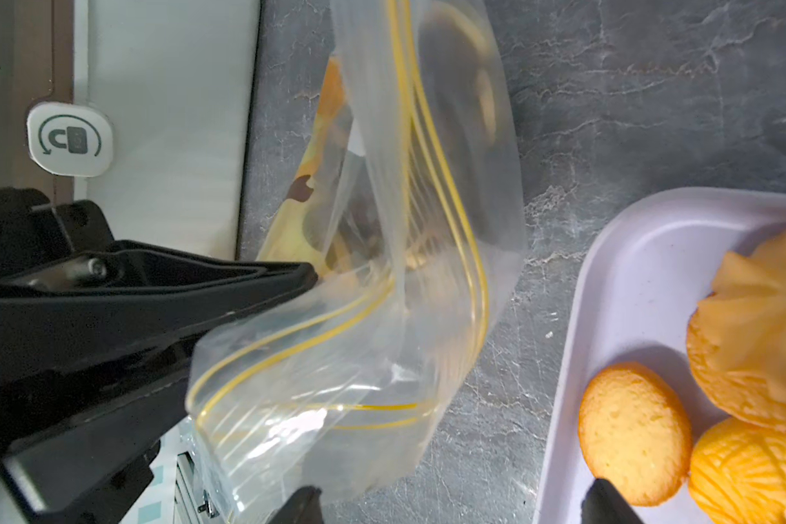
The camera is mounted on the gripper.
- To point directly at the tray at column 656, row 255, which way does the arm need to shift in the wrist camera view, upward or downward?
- up
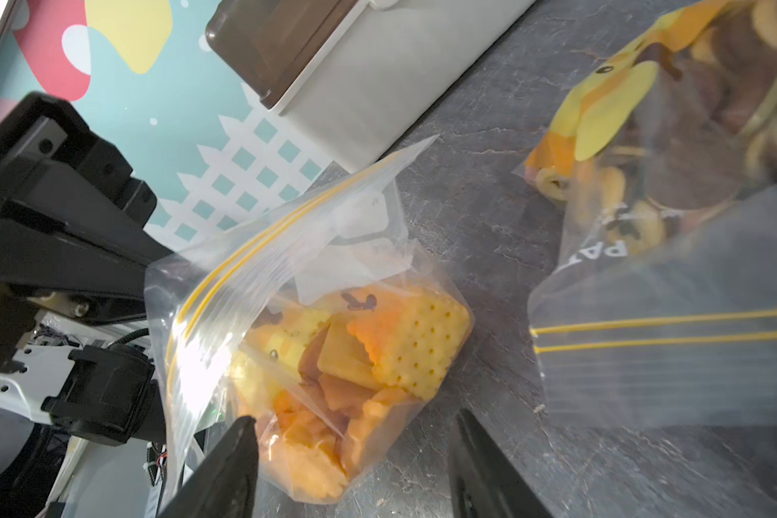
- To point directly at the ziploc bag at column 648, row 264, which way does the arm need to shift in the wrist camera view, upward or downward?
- up
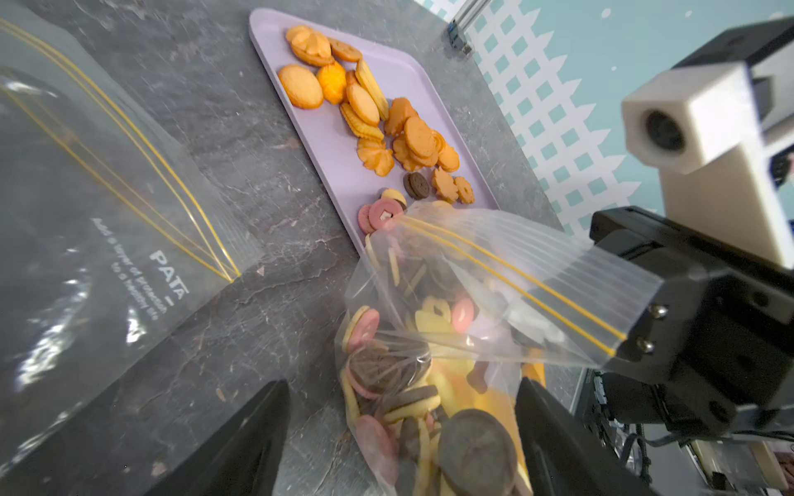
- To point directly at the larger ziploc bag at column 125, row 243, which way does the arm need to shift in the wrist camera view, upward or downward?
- up
